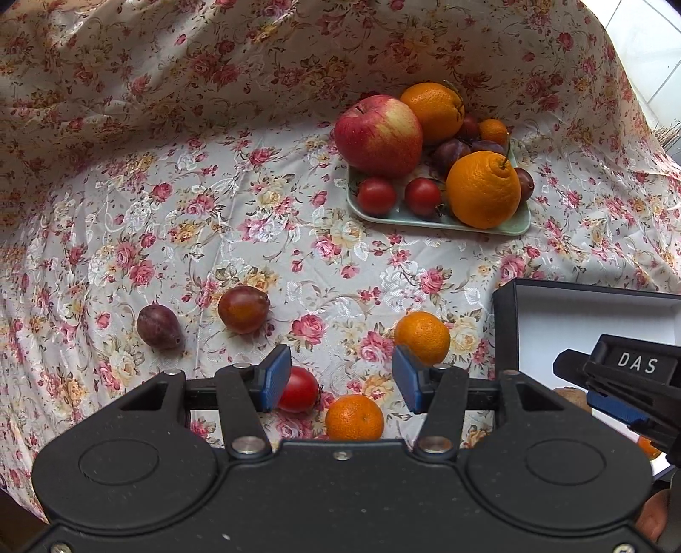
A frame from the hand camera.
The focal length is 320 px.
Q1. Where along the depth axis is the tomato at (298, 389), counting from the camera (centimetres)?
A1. 20.4 cm

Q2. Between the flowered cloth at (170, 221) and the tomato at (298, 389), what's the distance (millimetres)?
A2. 200 mm

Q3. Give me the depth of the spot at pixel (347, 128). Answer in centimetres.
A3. 24.0 cm

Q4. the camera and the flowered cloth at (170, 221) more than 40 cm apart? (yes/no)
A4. No

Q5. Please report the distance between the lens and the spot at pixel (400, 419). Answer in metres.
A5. 0.222 m

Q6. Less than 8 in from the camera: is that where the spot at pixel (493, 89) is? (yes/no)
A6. No

